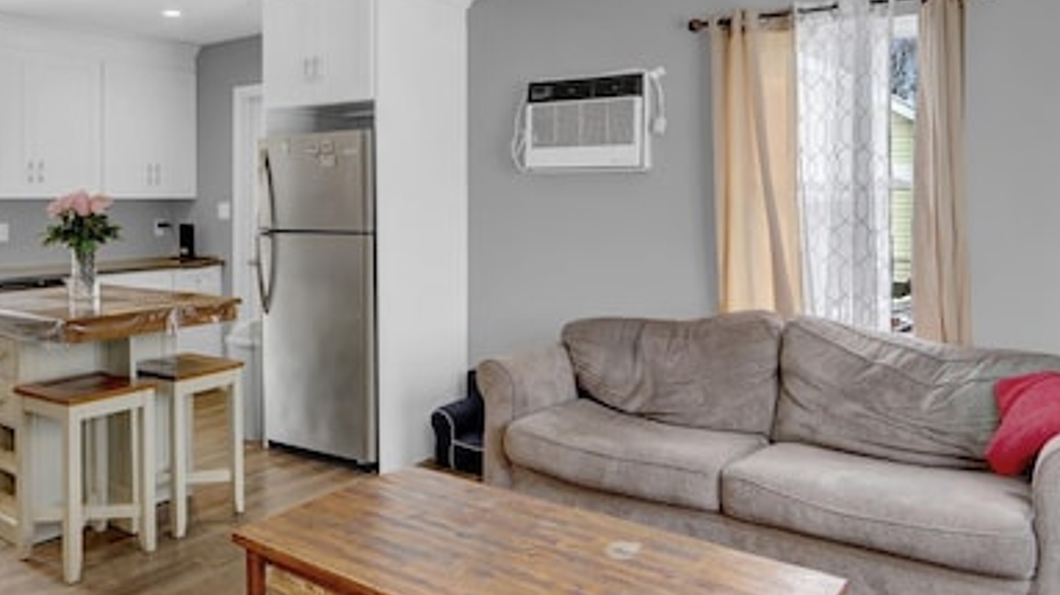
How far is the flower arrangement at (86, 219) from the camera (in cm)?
348.0
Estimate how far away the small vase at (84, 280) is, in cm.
350.1
